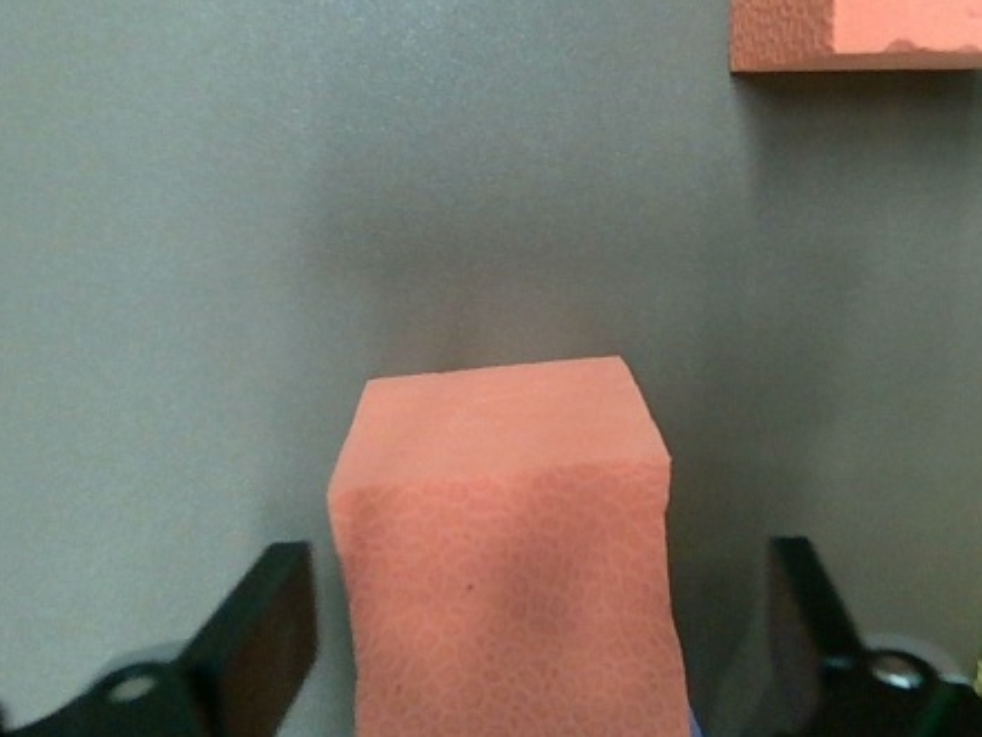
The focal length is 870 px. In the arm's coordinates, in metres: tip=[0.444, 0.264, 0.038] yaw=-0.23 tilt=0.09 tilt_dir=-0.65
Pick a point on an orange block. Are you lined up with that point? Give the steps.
Orange block: pixel (512, 572)
Spot straight below the gripper: (542, 559)
Gap right in the picture ≈ -0.005 m
Gap up in the picture ≈ 0.009 m
Picture right, in the arm's axes = (cos(yaw), sin(yaw)) = (cos(-0.23), sin(-0.23)) = (0.974, -0.228)
Picture up, in the arm's axes = (-sin(yaw), cos(yaw)) = (0.228, 0.974)
Move = gap right × picture right + gap up × picture up = -0.005 × (0.974, -0.228) + 0.009 × (0.228, 0.974) = (-0.003, 0.010) m
Goal = tip + move = (0.444, 0.264) + (-0.003, 0.010) = (0.441, 0.274) m
Length of the move = √((-0.003)² + 0.010²) = 0.010 m
Lined up (within 0.02 m)? 0.010 < 0.02, so yes
